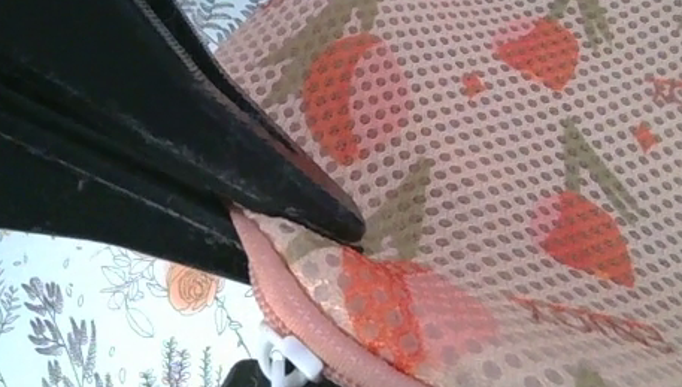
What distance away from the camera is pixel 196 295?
28.1 centimetres

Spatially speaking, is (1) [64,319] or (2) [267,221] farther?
(1) [64,319]

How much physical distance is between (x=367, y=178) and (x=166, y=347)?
0.194m

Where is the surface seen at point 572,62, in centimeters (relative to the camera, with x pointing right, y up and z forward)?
(5.0, 2.9, 14.3)

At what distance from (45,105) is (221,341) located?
209 millimetres

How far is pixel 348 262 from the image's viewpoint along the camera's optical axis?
0.283ft

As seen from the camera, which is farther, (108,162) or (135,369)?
(135,369)

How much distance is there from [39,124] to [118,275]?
0.799 feet

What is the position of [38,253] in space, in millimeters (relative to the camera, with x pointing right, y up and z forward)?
(-159, -32, 324)

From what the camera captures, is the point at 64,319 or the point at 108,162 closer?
the point at 108,162

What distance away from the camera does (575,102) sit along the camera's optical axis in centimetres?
13.7

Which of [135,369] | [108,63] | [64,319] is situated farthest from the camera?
[64,319]

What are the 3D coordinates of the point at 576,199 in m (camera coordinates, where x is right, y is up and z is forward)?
(0.043, -0.001, 0.123)

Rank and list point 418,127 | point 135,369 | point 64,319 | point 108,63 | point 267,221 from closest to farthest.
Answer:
point 108,63 → point 267,221 → point 418,127 → point 135,369 → point 64,319

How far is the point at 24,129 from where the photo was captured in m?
0.070

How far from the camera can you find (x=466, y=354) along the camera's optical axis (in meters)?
0.080

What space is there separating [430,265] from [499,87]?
47mm

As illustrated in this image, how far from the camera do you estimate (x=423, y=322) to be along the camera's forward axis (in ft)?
0.271

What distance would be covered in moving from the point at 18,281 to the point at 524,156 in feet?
0.943

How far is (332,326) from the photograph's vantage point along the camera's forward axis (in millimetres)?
81

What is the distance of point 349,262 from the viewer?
0.086m

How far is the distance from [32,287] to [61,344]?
4.0 cm

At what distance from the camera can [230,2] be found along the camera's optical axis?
1.133 ft
